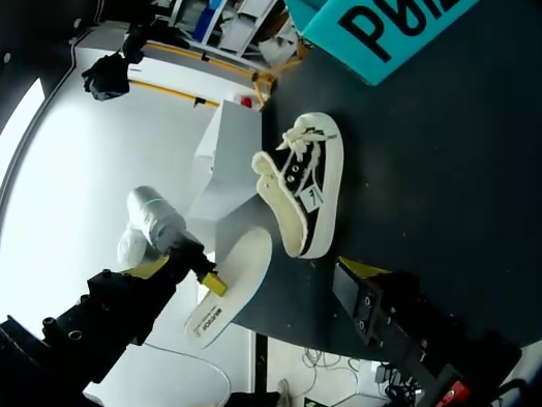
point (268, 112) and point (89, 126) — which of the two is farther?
point (89, 126)

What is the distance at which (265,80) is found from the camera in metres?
2.053

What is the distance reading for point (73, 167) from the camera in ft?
4.095

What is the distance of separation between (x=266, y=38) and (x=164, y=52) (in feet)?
3.758

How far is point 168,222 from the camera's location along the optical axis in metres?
0.427

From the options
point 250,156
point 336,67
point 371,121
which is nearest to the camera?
point 371,121

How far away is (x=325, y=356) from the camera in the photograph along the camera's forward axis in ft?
3.559

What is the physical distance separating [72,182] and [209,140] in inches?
55.23

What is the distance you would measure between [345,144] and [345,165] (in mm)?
37

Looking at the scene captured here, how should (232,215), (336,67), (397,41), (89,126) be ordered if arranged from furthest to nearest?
1. (89,126)
2. (232,215)
3. (336,67)
4. (397,41)

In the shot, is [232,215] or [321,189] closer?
[321,189]

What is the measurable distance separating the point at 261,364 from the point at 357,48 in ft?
6.835

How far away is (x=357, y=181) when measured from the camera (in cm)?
31.2

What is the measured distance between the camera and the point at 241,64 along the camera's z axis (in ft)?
7.051

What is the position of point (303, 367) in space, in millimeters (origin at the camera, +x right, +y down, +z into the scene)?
(247, 1147, 1202)

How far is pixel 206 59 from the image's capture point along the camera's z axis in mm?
1728

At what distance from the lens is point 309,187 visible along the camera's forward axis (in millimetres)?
325

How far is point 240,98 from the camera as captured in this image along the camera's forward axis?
2.314 metres

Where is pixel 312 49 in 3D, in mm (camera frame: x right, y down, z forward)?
(120, -407, 471)

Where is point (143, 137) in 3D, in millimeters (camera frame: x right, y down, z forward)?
(-1137, -577, 1648)

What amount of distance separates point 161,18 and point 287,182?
294.9 centimetres

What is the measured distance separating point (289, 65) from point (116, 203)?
6.726ft
